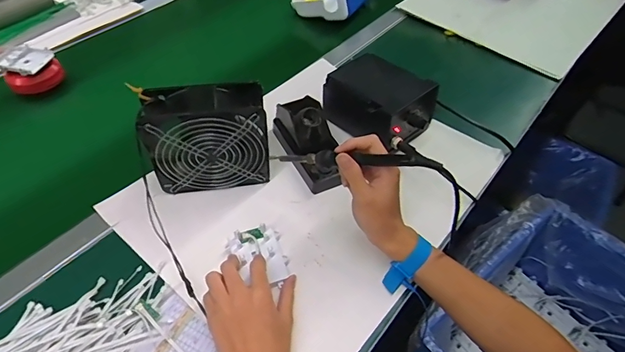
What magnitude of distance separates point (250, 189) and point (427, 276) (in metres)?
0.27

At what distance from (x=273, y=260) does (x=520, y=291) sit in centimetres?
59.7

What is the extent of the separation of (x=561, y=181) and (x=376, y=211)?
950 millimetres

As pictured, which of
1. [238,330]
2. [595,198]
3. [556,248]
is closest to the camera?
[238,330]

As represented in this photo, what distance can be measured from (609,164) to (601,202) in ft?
0.48

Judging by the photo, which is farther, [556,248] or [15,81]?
[556,248]

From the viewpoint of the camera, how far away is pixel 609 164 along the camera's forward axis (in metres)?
1.10

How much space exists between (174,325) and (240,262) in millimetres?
100

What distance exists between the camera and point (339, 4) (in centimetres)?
81.8

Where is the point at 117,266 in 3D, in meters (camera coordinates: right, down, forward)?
(-0.237, 0.110, 0.495)

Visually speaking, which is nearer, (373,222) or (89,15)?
(373,222)

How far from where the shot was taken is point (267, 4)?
0.90 m

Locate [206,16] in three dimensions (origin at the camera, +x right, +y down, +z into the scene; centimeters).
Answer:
(-24.9, -37.6, 96.0)

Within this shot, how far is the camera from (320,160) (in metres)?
0.48

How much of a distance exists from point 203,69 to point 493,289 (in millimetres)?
840

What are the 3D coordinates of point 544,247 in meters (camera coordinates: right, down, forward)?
(0.441, 0.136, 0.773)

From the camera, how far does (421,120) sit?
0.61 metres

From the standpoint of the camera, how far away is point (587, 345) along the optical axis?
764 millimetres

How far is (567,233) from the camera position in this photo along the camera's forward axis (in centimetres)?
72.9

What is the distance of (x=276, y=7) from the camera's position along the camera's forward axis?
893 millimetres

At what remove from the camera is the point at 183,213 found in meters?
0.57

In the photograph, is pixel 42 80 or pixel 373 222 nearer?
pixel 373 222

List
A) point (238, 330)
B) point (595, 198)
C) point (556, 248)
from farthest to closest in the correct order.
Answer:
1. point (595, 198)
2. point (556, 248)
3. point (238, 330)
